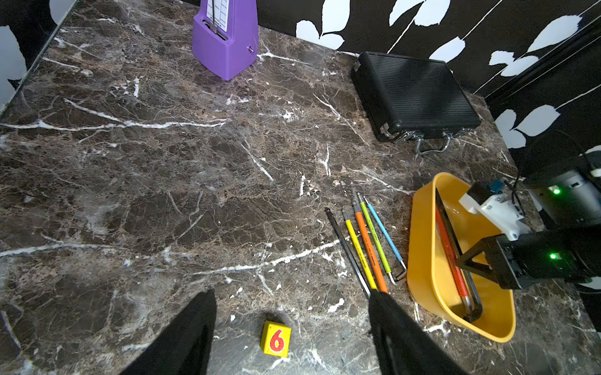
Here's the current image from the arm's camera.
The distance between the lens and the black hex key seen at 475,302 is 15 in.
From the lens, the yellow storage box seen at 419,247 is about 14 in away.
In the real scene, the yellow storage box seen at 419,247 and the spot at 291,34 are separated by 22 in, point to point.
